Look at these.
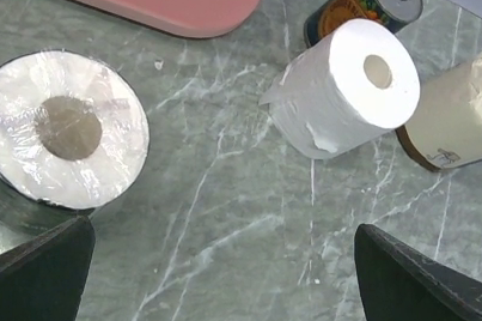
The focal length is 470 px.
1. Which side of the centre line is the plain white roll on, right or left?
right
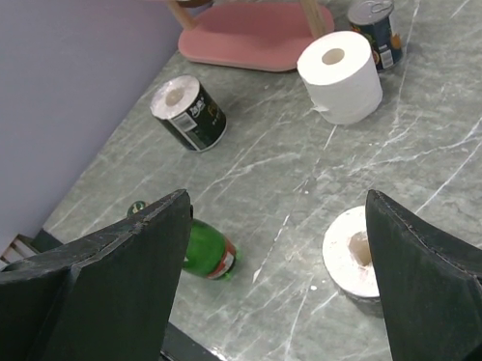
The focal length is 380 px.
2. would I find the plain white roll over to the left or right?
right
